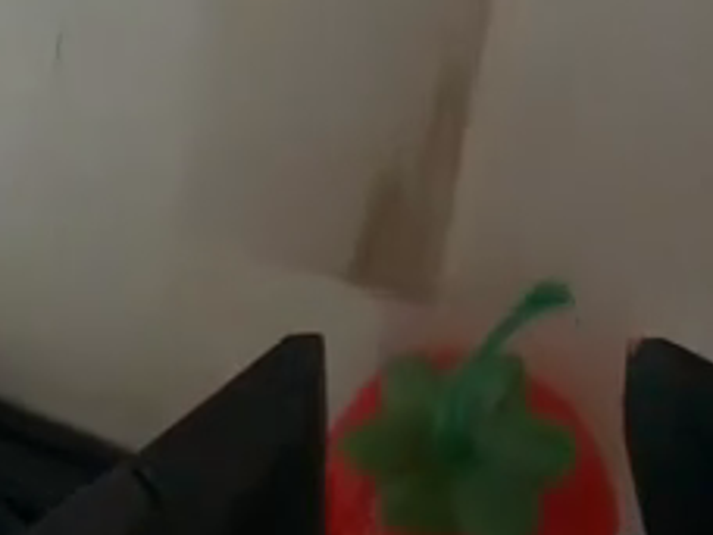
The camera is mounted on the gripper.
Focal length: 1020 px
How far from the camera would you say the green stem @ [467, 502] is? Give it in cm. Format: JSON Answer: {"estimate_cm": 13.6}
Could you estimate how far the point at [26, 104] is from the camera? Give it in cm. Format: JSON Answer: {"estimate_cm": 17.4}
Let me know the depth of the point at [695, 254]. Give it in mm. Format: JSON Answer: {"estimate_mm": 136}
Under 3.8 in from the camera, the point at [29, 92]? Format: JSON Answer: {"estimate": false}
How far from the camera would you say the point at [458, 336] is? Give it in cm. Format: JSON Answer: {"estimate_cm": 15.2}
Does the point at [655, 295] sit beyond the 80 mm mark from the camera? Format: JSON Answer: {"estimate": true}
